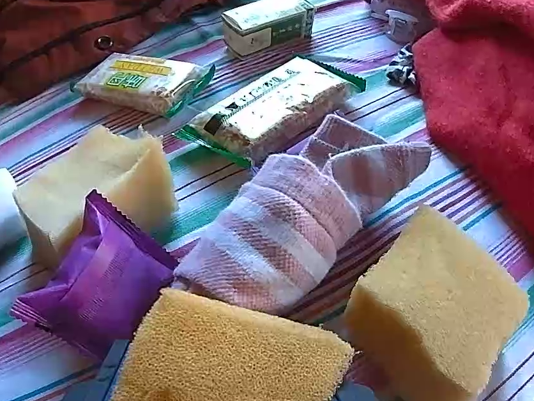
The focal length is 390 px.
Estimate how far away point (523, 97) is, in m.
0.153
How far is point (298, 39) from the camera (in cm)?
28.9
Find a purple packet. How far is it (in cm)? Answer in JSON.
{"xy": [100, 281], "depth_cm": 15.1}
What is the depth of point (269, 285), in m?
0.137
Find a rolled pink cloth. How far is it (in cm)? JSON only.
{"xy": [283, 220], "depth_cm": 14.0}
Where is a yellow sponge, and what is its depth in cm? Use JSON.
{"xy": [232, 396], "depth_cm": 8.6}
